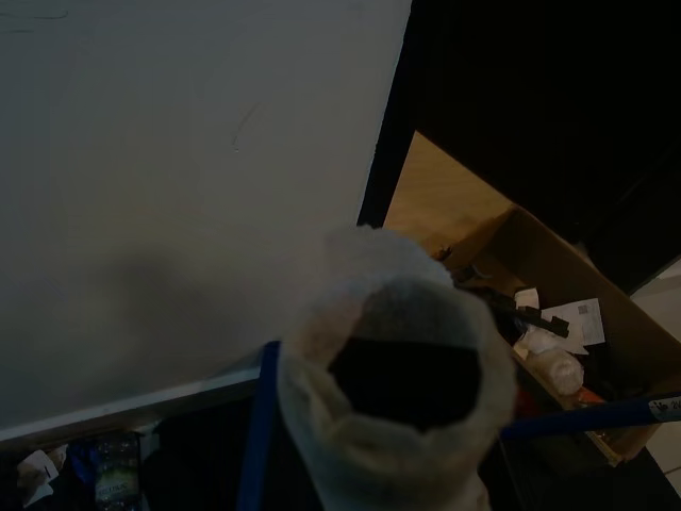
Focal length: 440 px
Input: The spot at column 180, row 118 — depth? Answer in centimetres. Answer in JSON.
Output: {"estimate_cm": 28.9}
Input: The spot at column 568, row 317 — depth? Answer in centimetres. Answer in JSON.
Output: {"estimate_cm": 82.3}
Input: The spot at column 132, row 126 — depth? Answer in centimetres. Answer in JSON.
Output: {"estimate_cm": 28.1}
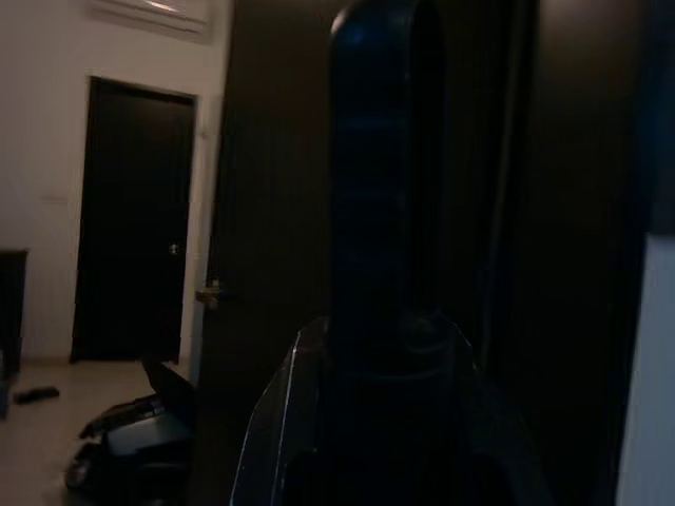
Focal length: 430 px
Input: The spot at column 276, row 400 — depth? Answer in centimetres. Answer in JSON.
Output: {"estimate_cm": 7.3}
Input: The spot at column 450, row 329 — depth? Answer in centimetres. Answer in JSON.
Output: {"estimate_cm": 7.1}
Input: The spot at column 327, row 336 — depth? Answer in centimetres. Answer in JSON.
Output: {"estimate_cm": 7.1}
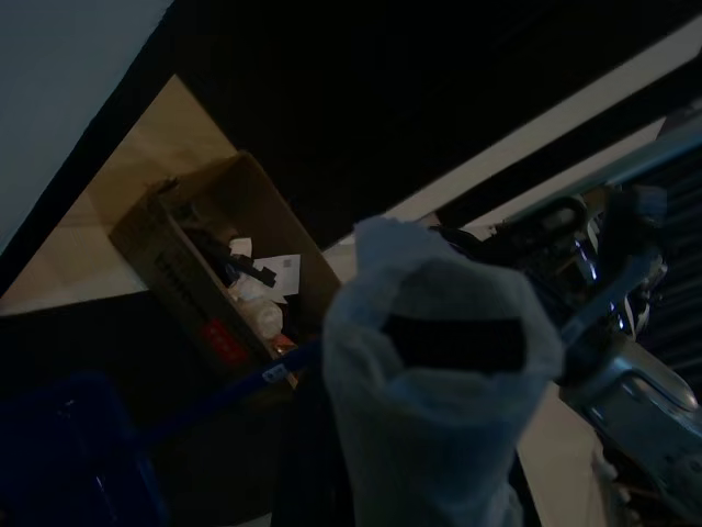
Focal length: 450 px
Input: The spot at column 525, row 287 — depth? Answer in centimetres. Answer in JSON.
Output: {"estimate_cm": 8.6}
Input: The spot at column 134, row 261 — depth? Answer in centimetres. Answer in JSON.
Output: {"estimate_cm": 74.8}
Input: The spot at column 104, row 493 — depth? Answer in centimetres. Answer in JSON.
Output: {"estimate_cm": 57.8}
